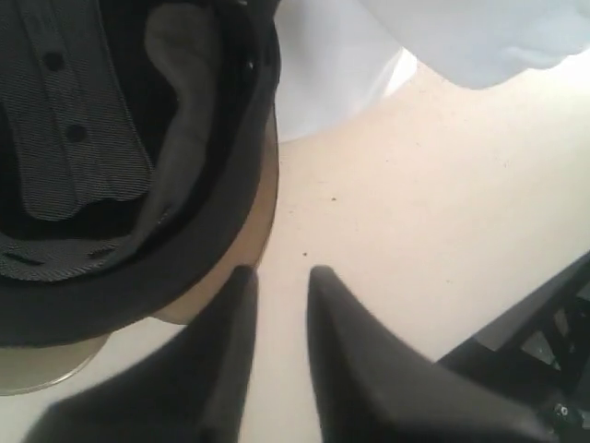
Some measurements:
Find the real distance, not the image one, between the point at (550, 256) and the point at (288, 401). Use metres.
0.29

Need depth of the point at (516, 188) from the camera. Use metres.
0.44

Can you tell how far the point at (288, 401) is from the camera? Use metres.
0.34

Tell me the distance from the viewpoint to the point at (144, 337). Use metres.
0.32

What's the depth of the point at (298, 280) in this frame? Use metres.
0.36

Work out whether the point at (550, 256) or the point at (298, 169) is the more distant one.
point at (550, 256)

